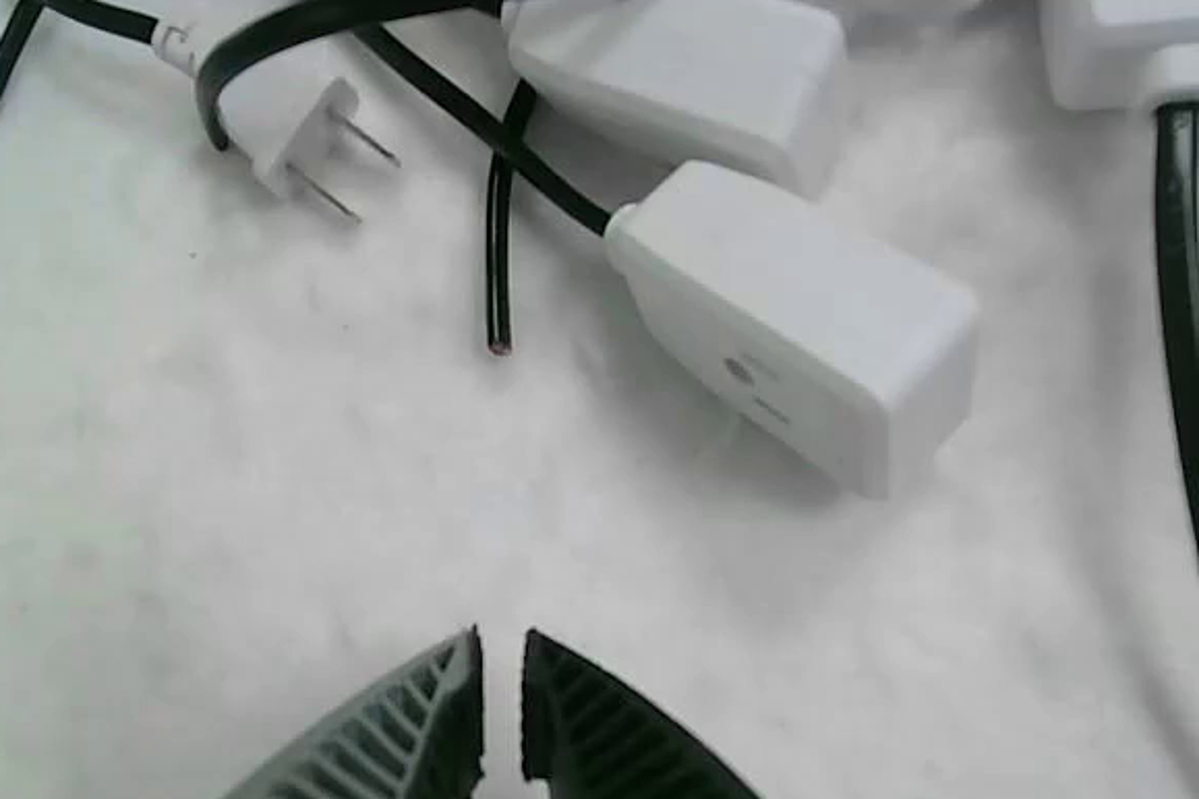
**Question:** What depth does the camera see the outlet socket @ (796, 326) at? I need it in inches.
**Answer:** About 4.6 in.

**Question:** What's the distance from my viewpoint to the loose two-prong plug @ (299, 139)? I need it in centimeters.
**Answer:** About 16.5 cm.

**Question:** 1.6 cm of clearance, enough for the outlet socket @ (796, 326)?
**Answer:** No.

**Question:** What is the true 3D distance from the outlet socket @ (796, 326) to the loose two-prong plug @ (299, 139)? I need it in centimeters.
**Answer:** About 9.6 cm.

